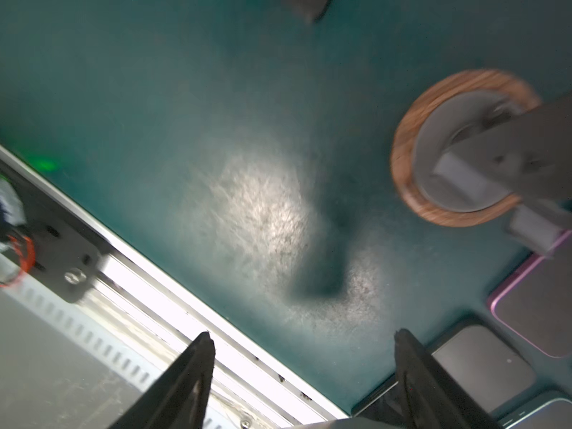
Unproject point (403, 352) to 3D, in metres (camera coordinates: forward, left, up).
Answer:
(0.083, -0.042, -0.045)

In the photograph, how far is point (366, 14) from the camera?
0.14m

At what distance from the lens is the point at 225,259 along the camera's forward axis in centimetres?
20.8

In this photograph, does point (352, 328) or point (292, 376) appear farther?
point (292, 376)

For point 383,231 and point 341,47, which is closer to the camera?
point 341,47

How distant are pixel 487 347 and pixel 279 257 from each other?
0.17 meters

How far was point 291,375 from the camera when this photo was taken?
0.750ft

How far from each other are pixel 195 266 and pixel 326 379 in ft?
0.50

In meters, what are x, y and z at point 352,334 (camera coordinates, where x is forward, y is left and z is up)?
(0.205, -0.058, -0.096)

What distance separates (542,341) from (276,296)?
21.0 centimetres

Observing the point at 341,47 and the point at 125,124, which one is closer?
the point at 341,47

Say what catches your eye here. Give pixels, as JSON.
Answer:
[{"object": "wooden-based phone stand", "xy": [461, 148]}]

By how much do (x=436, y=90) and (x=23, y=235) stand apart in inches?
13.25

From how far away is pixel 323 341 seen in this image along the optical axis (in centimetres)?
21.2

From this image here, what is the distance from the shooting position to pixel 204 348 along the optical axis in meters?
0.09

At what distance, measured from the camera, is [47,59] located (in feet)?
0.63

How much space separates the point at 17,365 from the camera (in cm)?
29.3

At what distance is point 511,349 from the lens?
0.18 meters
